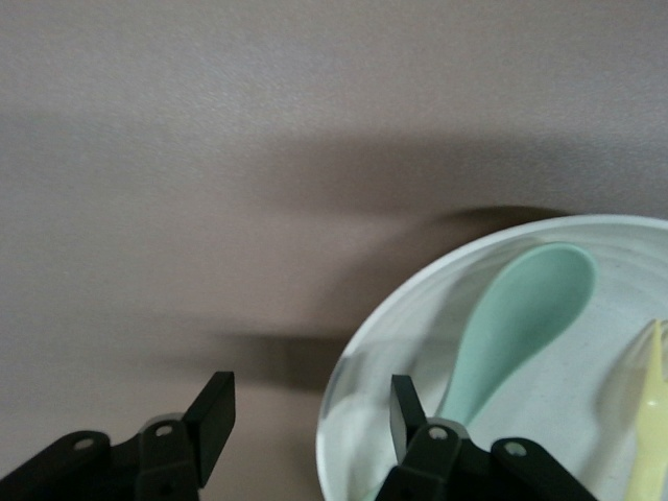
Could you tell me how far to the left or right the fork is from the fingers (cm)?
14.7 centimetres right

Is the spoon at (541,291) within a radius of 18 centimetres around the gripper fingertips?
yes

How far forward of the tool tip is the plate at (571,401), along the tool axis (cm)?
1.2 centimetres

How far to the side of the end effector does the plate lie (cm)?
11.3 centimetres right

find the forward offset of the fork from the fingertips along the gripper's axis
In cm, please.
1.1 centimetres

Up or down from the gripper's aim in the wrist cam: how far to the fork (cm)?
4.0 centimetres down

